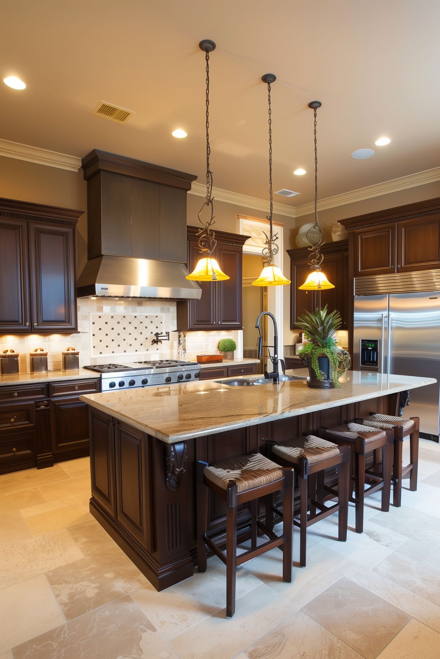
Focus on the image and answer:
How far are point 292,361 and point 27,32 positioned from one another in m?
5.11

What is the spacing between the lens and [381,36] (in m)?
2.56

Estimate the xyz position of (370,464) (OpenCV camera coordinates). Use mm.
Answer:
(1345, 1204, 3434)

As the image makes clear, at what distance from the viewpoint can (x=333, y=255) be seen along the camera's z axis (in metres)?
5.88

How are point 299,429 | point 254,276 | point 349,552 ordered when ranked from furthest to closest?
point 254,276 > point 299,429 > point 349,552

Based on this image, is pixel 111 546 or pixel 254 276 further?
pixel 254 276

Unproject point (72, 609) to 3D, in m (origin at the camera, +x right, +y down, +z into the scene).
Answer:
(-0.73, 1.38, 1.90)

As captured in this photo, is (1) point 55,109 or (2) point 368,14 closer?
(2) point 368,14

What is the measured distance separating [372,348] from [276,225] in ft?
8.71

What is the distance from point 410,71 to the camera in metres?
2.94

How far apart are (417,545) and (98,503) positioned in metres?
2.15

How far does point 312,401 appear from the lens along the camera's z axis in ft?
7.93

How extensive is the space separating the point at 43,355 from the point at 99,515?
204cm

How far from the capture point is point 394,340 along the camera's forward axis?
484 centimetres

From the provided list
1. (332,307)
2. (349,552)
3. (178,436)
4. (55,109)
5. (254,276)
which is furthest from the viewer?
(254,276)

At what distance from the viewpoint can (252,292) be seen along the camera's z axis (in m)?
8.15

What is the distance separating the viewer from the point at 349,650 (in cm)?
163

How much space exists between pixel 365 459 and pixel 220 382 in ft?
4.81

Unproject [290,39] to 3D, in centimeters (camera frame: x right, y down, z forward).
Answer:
(47, -195, 259)

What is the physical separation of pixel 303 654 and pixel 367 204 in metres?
5.46

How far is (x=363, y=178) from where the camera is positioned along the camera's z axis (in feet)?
17.0

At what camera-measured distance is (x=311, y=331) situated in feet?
9.64

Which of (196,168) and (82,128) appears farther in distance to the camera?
(196,168)
